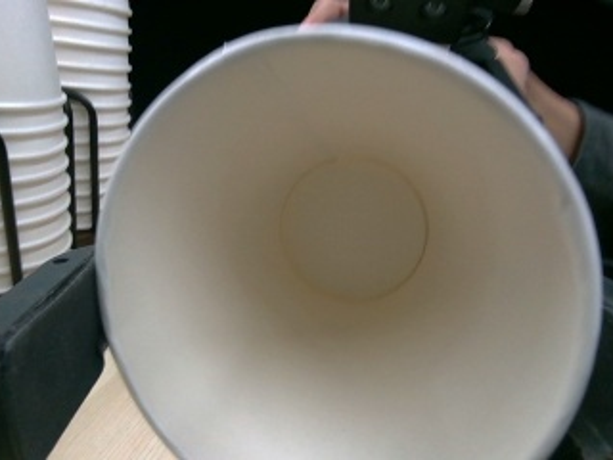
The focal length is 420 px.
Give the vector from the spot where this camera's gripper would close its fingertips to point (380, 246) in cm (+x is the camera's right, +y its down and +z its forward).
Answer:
(2.1, -0.3, 0.4)

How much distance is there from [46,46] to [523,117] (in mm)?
257

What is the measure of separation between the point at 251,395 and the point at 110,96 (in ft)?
0.978

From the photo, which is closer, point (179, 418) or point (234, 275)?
point (179, 418)

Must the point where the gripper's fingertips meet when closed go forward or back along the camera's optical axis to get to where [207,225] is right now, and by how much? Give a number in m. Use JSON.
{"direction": "back", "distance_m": 0.024}

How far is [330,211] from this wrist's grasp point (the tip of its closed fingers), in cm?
1.5

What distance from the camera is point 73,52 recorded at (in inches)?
10.72

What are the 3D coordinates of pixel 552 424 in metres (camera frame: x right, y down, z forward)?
(0.034, 0.027, 0.060)

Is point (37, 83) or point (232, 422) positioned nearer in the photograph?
point (232, 422)

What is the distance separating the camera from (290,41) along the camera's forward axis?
72mm

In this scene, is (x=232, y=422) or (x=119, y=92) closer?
(x=232, y=422)

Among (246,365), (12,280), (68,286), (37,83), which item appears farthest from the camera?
(12,280)

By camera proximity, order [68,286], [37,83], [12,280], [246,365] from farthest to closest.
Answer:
[12,280] → [37,83] → [246,365] → [68,286]

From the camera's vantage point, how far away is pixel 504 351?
0.240 ft

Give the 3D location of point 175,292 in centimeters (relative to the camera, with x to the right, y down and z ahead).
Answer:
(-2.7, 1.3, 8.4)

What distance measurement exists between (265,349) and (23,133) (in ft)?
0.677

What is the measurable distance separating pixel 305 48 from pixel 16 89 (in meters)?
0.213

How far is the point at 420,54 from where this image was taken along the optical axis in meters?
0.067

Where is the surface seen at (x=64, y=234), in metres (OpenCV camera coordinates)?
(-0.166, 0.003, 0.270)

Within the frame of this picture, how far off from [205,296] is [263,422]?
29 mm

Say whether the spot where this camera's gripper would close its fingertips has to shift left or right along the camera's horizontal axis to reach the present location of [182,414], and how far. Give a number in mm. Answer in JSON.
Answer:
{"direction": "left", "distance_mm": 22}

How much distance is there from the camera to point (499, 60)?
0.175 meters

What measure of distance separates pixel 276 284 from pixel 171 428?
0.058m

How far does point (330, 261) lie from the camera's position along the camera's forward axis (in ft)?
0.429

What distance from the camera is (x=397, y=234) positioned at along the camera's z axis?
4.44 inches

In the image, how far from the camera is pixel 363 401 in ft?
0.295

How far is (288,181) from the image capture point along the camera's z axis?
10.5 centimetres
